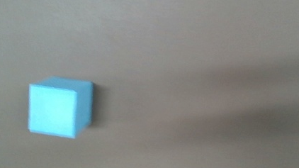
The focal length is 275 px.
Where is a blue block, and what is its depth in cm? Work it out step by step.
Position in the image: (58, 107)
Endpoints: (28, 104), (92, 109)
Apparent size = sqrt((92 - 28)^2 + (109 - 104)^2) = 64 px
Actual size: about 8.4 cm
Distance = focal length * actual size / apparent size = 275 * 8.4 / 64 = 36.1 cm
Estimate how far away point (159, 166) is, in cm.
41.3
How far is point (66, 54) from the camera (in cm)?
38.8
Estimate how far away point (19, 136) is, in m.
0.42
